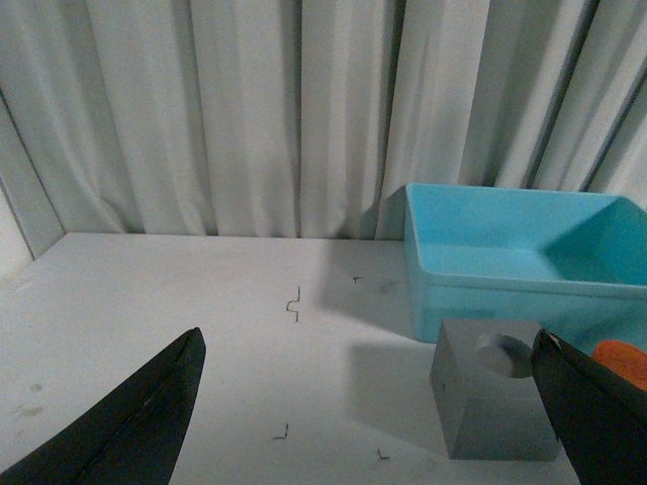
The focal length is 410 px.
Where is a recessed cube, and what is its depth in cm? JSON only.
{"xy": [488, 401], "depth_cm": 30.2}
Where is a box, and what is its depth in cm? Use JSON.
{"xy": [549, 258], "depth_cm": 61.6}
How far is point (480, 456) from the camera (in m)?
0.340
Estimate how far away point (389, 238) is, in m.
0.652
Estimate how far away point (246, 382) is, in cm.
41.1
